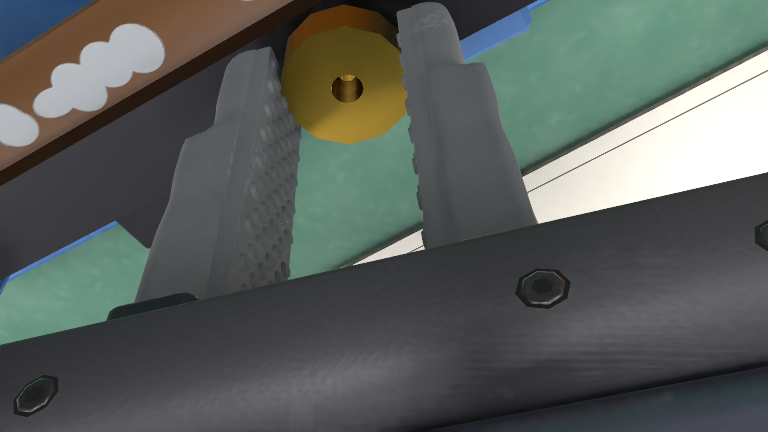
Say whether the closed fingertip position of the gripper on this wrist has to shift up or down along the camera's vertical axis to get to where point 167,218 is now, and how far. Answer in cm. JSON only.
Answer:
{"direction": "down", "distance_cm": 3.3}

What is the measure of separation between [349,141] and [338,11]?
28 mm

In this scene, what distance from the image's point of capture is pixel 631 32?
9.66 inches

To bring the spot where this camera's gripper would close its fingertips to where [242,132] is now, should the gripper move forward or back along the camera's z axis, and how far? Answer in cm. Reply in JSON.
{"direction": "back", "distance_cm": 2.9}

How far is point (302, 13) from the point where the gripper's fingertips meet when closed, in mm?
16

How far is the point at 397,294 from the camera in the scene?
2.62 inches

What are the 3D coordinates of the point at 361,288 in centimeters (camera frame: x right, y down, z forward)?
(-0.2, 0.7, 6.8)

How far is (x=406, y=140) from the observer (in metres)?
0.270

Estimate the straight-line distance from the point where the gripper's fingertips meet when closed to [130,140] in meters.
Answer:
0.060

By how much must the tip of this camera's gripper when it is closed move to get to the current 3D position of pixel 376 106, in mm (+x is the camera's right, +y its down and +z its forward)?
(7, 9, -3)

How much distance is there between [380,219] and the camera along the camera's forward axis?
0.296 metres

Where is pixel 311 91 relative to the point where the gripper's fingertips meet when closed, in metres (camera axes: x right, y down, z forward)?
(-0.007, 0.006, -0.006)

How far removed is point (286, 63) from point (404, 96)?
26mm

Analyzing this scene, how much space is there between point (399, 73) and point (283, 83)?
2.4 centimetres

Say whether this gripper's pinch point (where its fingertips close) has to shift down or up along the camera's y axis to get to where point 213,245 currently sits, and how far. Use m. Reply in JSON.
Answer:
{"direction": "down", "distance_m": 0.036}

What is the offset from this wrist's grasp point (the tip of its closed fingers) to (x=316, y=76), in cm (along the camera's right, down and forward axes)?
(-0.6, 0.3, -0.8)

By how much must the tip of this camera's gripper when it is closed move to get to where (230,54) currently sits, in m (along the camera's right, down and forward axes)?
(-0.027, -0.005, 0.008)

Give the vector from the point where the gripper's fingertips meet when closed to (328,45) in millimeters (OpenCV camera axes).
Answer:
(-3, -2, -13)

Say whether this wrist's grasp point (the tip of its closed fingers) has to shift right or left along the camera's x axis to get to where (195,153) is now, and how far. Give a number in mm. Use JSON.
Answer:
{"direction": "left", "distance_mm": 24}

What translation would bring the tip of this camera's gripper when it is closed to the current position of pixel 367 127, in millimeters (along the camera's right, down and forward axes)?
(5, 13, 0)
